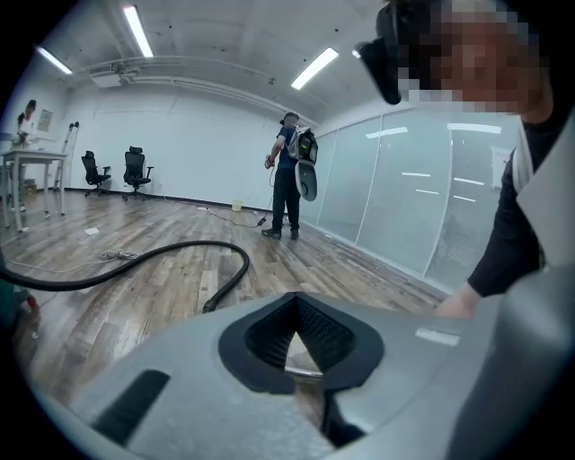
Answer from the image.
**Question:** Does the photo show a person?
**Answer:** yes

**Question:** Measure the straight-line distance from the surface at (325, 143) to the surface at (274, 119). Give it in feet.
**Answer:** 5 feet

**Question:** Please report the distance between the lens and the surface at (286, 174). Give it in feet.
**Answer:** 5 feet

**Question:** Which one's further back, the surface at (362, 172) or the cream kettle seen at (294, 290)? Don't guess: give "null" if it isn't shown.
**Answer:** null

